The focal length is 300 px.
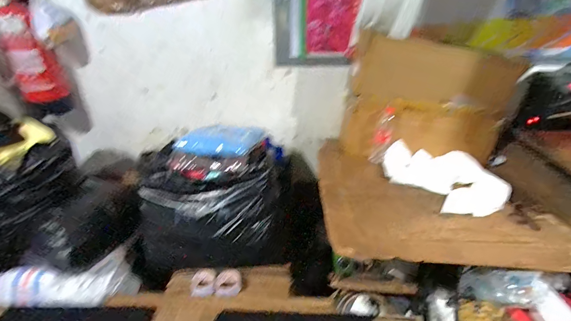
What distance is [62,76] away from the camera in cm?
142.6

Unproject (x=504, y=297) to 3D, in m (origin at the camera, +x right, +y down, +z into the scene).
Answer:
(0.926, 0.581, 1.273)

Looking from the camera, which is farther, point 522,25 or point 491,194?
point 522,25

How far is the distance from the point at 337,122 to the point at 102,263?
1165 mm

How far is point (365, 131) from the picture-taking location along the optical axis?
127.2 cm

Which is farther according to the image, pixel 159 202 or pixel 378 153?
pixel 378 153

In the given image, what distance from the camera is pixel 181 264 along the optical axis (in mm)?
1096

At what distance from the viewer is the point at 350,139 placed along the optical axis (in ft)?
4.310

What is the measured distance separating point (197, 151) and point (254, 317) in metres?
0.586

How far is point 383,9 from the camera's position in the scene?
1094mm

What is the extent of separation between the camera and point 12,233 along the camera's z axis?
1.076 m

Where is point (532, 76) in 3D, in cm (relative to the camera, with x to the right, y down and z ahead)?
(107.4, -36.6, 130.8)

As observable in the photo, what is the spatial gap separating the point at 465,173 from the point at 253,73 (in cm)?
100.2

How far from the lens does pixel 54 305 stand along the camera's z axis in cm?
106.1

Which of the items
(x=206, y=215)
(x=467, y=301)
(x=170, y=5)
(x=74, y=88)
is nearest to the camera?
(x=206, y=215)

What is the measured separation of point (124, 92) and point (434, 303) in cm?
154.3

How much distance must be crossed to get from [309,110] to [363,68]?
0.368 meters

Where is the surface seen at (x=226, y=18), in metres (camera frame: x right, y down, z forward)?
(-0.257, -0.613, 1.301)

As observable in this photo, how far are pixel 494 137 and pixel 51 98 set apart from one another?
2.000 m

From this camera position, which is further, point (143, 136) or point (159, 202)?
point (143, 136)

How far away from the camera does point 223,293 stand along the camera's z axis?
105.9 centimetres

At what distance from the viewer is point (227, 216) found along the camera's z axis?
104.2 centimetres

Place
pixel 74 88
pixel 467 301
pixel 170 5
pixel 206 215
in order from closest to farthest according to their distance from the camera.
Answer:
pixel 206 215
pixel 170 5
pixel 467 301
pixel 74 88
